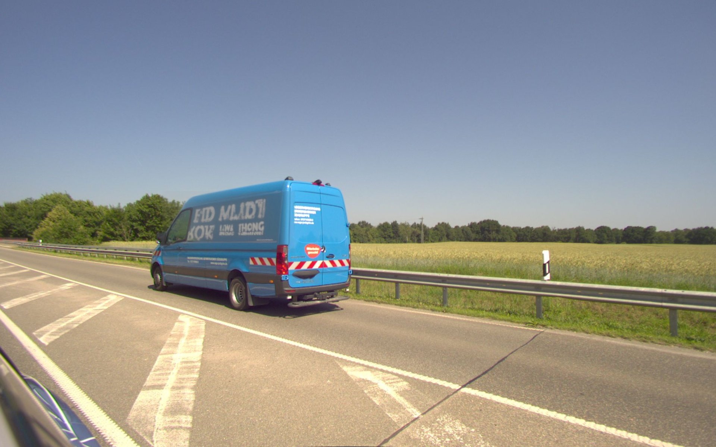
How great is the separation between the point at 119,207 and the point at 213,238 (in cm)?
7125

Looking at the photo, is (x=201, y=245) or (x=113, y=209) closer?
(x=201, y=245)

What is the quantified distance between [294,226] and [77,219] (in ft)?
222

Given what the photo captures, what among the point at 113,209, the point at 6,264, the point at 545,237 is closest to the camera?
the point at 545,237

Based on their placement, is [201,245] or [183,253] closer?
[201,245]

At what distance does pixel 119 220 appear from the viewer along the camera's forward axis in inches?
2634

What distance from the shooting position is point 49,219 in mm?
57700

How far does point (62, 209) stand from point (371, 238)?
217 ft

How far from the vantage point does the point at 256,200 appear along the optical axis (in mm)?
7370

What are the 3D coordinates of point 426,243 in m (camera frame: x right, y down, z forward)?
(3.47, 0.96, 17.42)

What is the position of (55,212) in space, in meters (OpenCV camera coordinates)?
(-44.50, -1.39, 55.80)

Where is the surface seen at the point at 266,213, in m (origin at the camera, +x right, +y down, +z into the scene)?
(-1.63, -0.16, 7.06)

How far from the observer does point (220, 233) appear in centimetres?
811

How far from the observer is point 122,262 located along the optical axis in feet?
34.0

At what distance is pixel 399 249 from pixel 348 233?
2639 millimetres

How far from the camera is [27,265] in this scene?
832 cm

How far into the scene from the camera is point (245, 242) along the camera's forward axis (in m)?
7.40

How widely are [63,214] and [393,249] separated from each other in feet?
214

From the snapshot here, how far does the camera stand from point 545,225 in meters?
7.07

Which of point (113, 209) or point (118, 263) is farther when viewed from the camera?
point (113, 209)

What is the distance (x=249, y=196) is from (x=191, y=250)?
262cm

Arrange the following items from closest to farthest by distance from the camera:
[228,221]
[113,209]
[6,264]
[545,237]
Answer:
1. [545,237]
2. [228,221]
3. [6,264]
4. [113,209]

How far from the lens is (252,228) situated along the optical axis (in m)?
7.28
